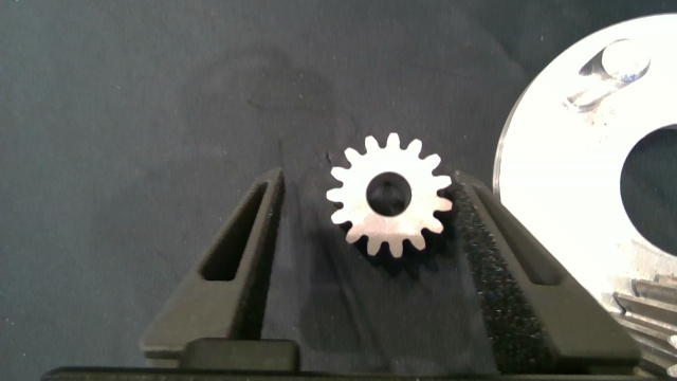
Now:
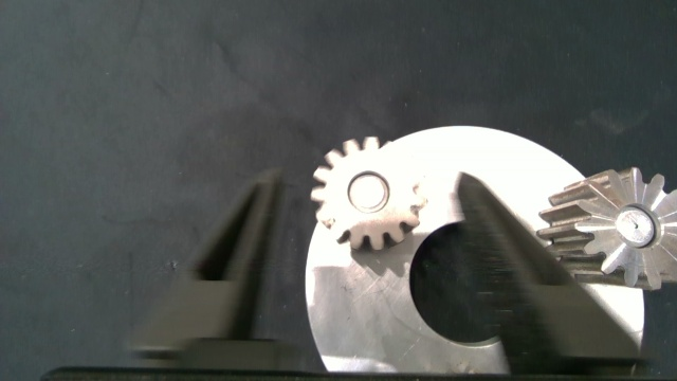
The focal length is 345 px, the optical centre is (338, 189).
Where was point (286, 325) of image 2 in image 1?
[460, 235]
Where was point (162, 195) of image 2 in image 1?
[316, 85]
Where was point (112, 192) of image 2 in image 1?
[258, 78]
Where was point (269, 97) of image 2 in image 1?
out of view
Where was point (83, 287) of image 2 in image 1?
[229, 180]
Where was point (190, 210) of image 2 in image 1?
[350, 103]
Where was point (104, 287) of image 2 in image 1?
[252, 181]
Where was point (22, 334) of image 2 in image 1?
[168, 225]
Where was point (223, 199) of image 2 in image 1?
[388, 93]
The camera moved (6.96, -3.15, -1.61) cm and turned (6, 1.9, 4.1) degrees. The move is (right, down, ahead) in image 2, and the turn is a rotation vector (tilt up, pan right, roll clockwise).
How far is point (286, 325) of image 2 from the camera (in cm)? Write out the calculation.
Match in image 1: (460, 235)
Lens distortion: small
With the camera's turn undone = (460, 235) rotated by (-6, -1.9, -4.1) degrees = (454, 263)
Parallax in x = 454 − 286 = 168 px
Pixels from centre = 454 − 338 = 116 px
Depth = (focal length × move right − pixels from centre × move ahead) / parallax = (345 × 6.96 − 116 × (-1.61)) / 168 = (2401.2 − (-186.76)) / 168 = 2587.96 / 168 = 15.4 cm
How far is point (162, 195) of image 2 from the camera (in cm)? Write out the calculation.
Match in image 1: (316, 85)
Lens distortion: small
With the camera's turn undone = (316, 85) rotated by (-6, -1.9, -4.1) degrees = (299, 125)
Parallax in x = 299 − 162 = 137 px
Pixels from centre = 299 − 338 = -39 px
Depth = (focal length × move right − pixels from centre × move ahead) / parallax = (345 × 6.96 − (-39) × (-1.61)) / 137 = (2401.2 − 62.79) / 137 = 2338.41 / 137 = 17.1 cm
